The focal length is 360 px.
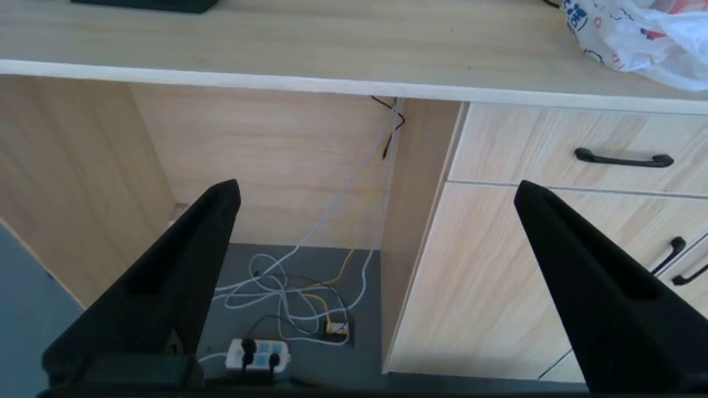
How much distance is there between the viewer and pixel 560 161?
1.621 ft

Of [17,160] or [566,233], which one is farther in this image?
[17,160]

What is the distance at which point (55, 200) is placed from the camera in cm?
75.6

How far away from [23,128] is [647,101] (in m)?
0.982

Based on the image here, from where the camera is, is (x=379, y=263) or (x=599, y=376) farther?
(x=379, y=263)

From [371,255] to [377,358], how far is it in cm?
36.1

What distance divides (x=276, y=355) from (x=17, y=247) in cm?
67.5

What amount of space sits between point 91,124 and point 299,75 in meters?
0.665

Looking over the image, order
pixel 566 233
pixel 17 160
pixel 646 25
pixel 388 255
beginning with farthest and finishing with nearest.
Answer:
pixel 388 255 → pixel 17 160 → pixel 646 25 → pixel 566 233

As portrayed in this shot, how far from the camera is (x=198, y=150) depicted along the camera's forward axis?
107.2 centimetres

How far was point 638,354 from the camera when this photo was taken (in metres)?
0.076

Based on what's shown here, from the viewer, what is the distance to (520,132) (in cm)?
46.1

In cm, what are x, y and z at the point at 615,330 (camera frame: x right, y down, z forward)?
(5.9, 2.8, 8.2)

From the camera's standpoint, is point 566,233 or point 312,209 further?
point 312,209

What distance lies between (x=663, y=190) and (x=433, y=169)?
32.9cm

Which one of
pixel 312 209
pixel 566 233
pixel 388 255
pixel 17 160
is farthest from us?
pixel 312 209

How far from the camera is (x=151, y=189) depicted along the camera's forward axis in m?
1.081

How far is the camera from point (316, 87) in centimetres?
42.1

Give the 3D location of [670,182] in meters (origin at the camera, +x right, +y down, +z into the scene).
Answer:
(0.450, -0.035, 0.519)

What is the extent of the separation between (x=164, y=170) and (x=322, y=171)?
492 mm

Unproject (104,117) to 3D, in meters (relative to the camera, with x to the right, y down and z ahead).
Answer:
(-0.591, -0.211, 0.859)

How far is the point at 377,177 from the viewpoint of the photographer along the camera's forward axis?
1.126 metres

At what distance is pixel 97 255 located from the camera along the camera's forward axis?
2.956 feet
